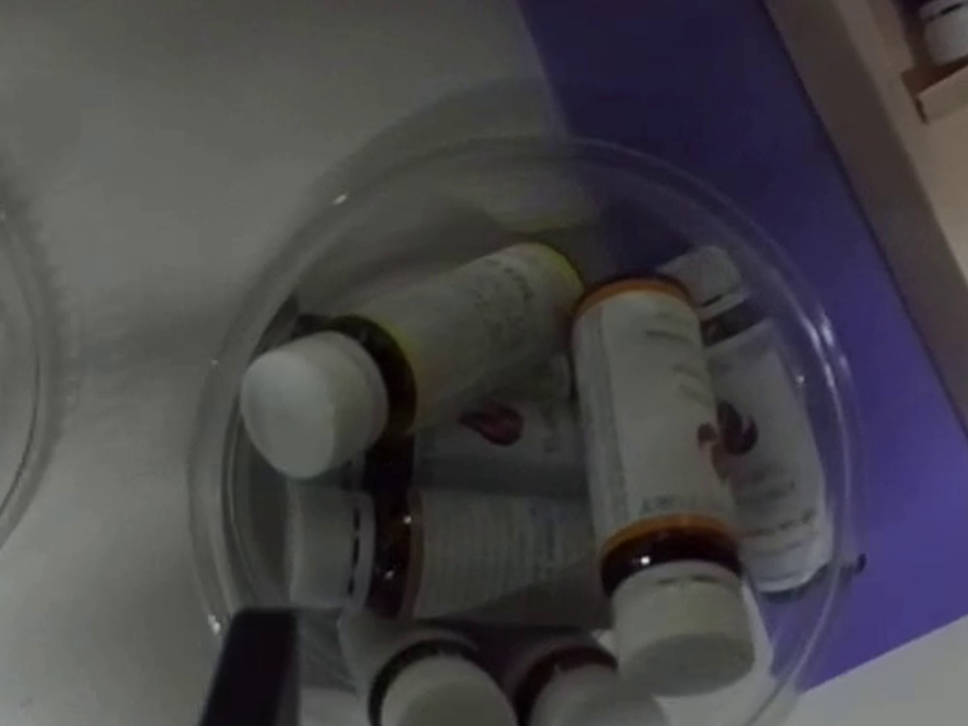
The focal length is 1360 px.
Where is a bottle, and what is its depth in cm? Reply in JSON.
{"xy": [653, 431], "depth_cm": 23.0}
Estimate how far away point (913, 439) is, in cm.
31.9
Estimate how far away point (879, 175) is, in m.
0.299
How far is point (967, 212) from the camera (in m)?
0.314
